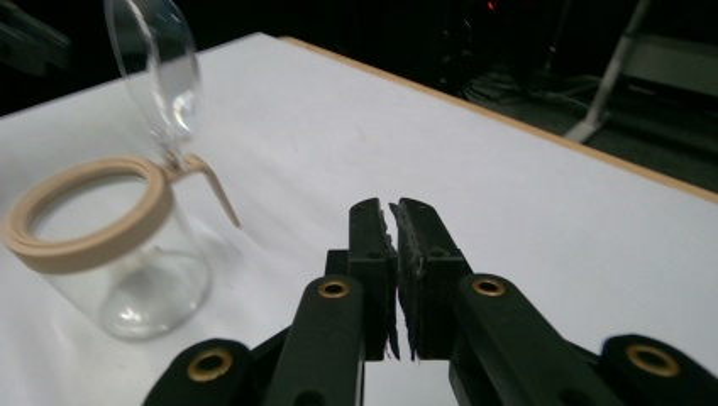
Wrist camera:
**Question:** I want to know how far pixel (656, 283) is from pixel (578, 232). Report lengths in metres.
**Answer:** 0.058 metres.

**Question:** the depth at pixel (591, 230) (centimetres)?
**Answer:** 29.0 centimetres.

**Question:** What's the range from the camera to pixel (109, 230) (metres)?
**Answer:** 0.181 metres.

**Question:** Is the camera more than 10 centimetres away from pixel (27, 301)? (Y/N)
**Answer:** Y.

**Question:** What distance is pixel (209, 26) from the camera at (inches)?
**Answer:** 38.6 inches.

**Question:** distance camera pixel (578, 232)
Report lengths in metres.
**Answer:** 0.289 metres.

